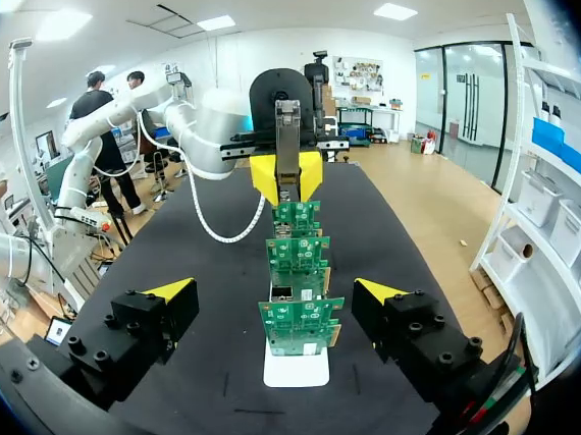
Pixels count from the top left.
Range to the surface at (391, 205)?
198.2 cm.

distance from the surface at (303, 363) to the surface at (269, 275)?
17.1 cm.

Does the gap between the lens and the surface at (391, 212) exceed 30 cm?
Yes.

